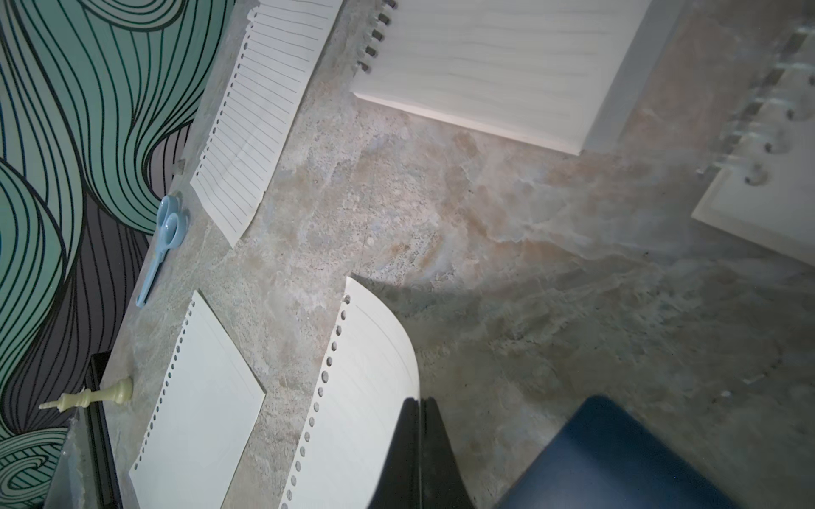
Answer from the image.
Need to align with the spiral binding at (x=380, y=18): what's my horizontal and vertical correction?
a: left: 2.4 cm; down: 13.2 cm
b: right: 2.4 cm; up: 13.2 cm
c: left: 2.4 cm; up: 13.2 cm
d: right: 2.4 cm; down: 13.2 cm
c: left: 2.4 cm; up: 13.2 cm
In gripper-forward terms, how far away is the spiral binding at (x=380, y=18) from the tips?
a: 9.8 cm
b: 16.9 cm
b: 16.9 cm
